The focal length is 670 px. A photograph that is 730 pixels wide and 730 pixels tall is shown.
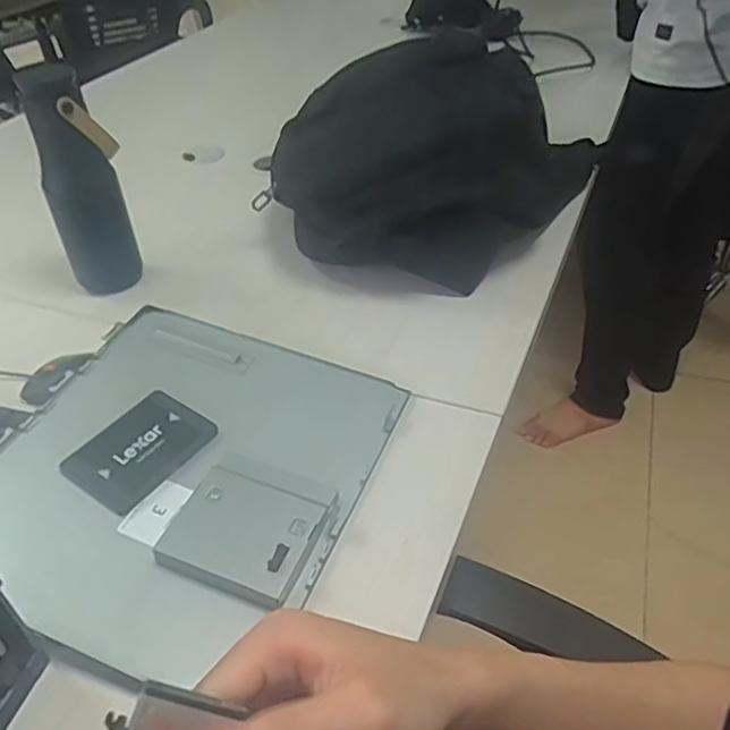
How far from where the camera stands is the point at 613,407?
1.564 metres

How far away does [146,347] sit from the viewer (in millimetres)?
594

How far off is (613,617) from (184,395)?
1105mm

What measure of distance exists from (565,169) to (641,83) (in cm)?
46.5

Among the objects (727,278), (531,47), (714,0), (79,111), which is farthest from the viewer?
(727,278)

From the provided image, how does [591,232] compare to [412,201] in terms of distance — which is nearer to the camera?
[412,201]

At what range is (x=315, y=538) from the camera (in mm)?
459

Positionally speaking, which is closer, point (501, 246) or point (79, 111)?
point (79, 111)

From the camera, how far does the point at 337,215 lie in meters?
0.652

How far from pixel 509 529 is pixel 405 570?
1.005 m

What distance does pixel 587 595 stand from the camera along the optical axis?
1.345 m

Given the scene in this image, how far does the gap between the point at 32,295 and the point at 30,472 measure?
320mm

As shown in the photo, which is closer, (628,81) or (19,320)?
(19,320)

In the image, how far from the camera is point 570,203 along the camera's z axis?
2.765 feet

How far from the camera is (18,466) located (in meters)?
0.496

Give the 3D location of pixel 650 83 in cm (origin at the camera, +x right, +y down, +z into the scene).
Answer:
(49.5, -48.9, 116.7)

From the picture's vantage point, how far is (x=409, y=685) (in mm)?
287

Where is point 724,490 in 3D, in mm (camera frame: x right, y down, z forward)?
(771, 268, 1441)

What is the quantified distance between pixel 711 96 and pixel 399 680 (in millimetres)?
1199

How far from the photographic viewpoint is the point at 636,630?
1.285m

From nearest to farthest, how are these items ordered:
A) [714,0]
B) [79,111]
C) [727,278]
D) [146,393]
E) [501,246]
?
[146,393]
[79,111]
[501,246]
[714,0]
[727,278]

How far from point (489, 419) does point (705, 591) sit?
971 mm

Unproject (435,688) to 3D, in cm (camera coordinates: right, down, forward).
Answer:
(3.1, 14.1, 29.4)
